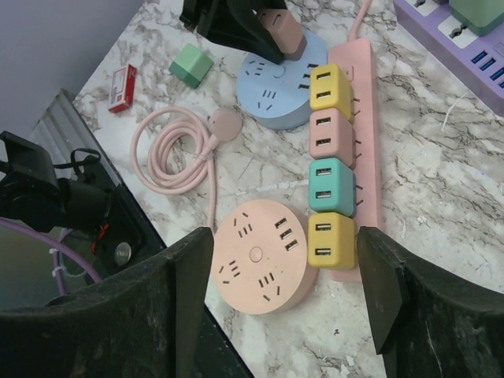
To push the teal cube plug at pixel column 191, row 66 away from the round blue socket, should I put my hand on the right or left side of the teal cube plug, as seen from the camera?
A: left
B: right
B
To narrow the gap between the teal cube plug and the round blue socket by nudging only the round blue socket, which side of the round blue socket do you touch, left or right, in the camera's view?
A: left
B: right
B
